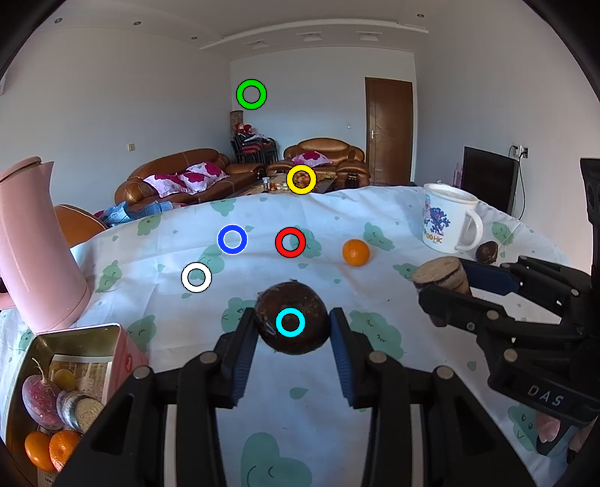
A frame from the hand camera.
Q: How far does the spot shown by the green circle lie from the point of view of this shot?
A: 3.65m.
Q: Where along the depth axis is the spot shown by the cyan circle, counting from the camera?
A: 0.10m.
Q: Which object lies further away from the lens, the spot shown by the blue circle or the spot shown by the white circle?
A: The spot shown by the blue circle.
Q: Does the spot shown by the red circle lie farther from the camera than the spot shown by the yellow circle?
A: No.
